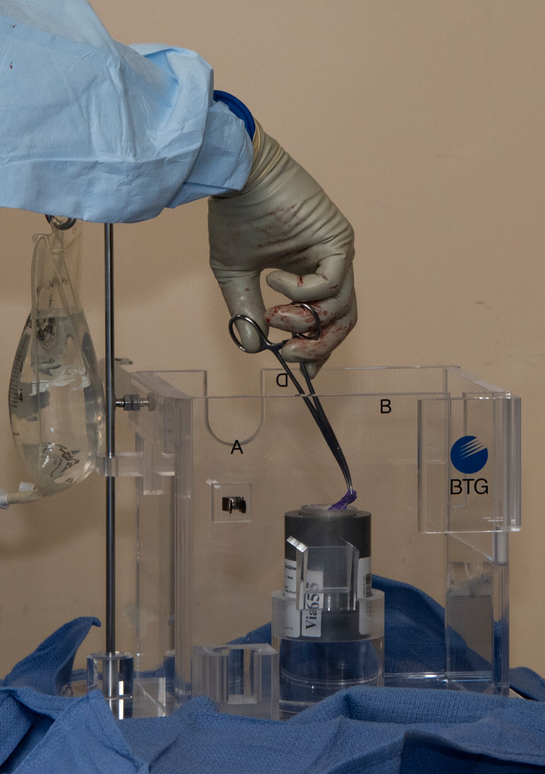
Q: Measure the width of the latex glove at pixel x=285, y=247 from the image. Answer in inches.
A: The width across the latex glove at pixel x=285, y=247 works out to 3.7 inches.
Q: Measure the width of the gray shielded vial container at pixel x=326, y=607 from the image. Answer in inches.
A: The width across the gray shielded vial container at pixel x=326, y=607 works out to 2.8 inches.
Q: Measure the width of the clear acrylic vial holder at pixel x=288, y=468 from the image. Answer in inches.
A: The width across the clear acrylic vial holder at pixel x=288, y=468 works out to 10.2 inches.
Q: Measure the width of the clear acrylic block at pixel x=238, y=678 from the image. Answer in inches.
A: The width across the clear acrylic block at pixel x=238, y=678 works out to 2.3 inches.
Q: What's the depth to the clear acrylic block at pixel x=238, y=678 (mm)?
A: The clear acrylic block at pixel x=238, y=678 is at a depth of 890 millimeters.
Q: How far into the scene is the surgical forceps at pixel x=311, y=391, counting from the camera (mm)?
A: Looking through the camera, the surgical forceps at pixel x=311, y=391 is about 955 millimeters away.
